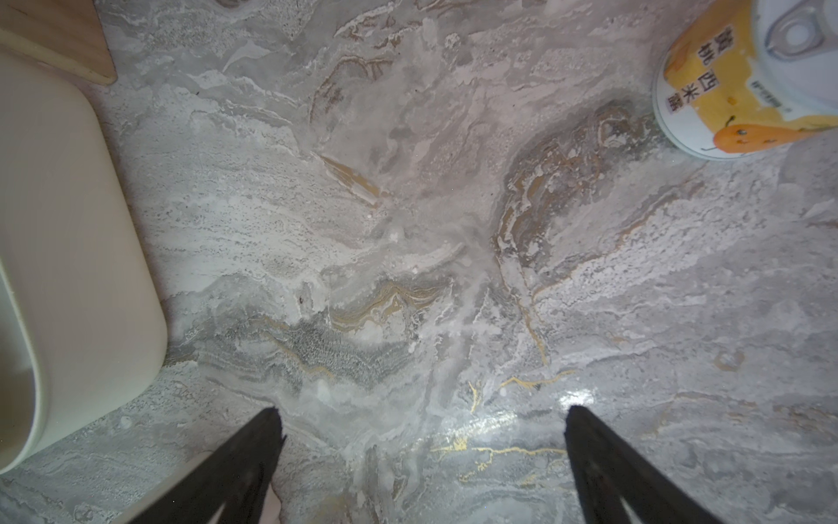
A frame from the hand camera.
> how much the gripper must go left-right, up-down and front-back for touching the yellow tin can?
Right by 12.8 cm, up by 9.4 cm, forward by 7.1 cm
